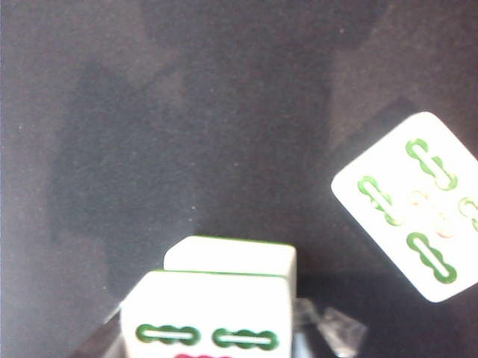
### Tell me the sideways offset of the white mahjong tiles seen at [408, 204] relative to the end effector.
right: 55 mm

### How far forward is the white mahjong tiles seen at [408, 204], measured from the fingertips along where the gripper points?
approximately 16 mm

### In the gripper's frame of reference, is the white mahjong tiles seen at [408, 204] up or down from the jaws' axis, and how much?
up: 27 mm

